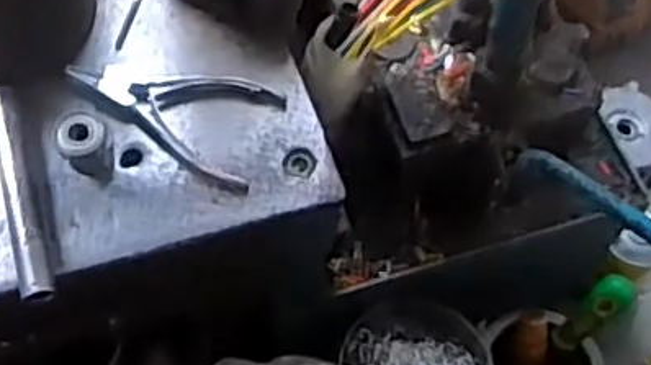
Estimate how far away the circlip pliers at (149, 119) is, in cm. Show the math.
Edges: (65, 72), (285, 108)
True size across the line of sight ≈ 13.9 cm
Size in the image = √((285 - 65)² + (108 - 72)²) = 223 px
Focal length ≈ 940 px
Depth = focal length × true size / size in the image = 940 × 13.9 / 223 = 58.6 cm
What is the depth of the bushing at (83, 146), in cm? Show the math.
Edges: (84, 112), (84, 176)
True size across the line of sight ≈ 3.9 cm
Size in the image = 176 - 112 = 64 px
Depth = focal length × true size / size in the image = 940 × 3.9 / 64 = 57.3 cm
